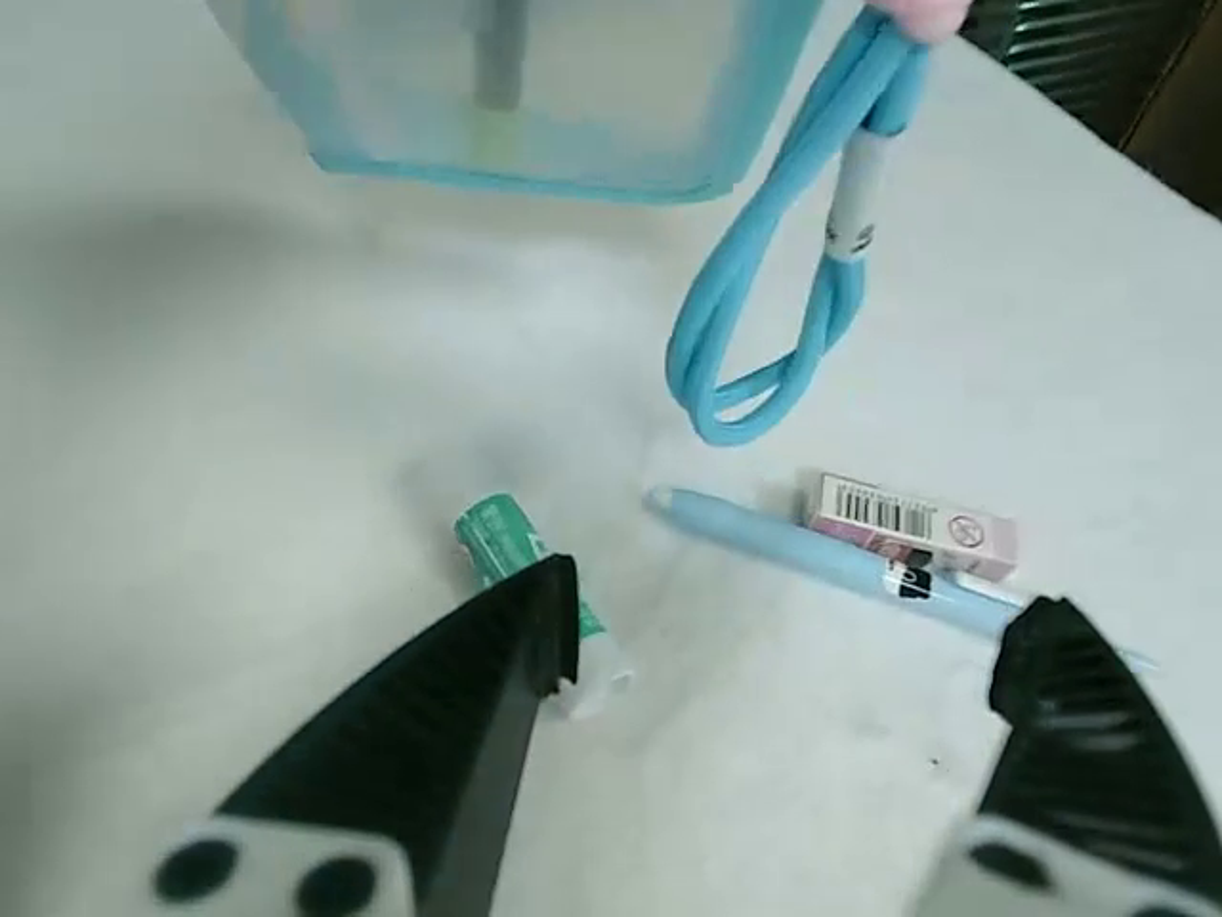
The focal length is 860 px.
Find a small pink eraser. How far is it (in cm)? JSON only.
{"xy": [902, 526], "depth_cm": 25.5}
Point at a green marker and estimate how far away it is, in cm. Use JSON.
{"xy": [493, 530], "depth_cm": 22.9}
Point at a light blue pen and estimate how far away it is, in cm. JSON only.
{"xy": [718, 520], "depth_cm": 26.2}
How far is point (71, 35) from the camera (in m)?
0.383
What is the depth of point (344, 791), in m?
0.085
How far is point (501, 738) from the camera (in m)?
0.103
